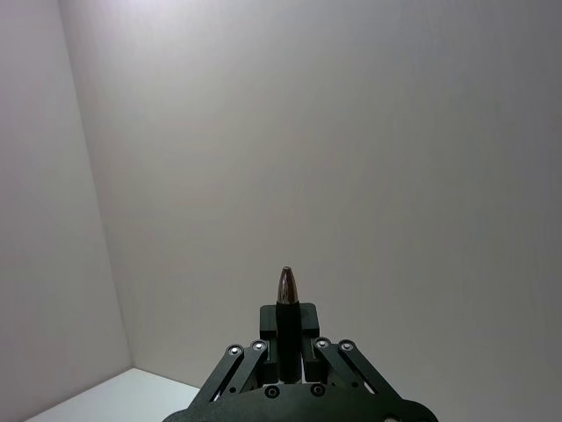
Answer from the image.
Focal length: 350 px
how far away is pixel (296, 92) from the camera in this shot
Approximately 46.3cm.
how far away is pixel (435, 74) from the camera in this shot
Approximately 35.1cm.
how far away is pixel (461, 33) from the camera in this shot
Approximately 33.3cm.
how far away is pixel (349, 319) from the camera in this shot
Approximately 45.9cm.
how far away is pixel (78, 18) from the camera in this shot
Approximately 79.7cm.
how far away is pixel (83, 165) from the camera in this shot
Approximately 80.3cm.
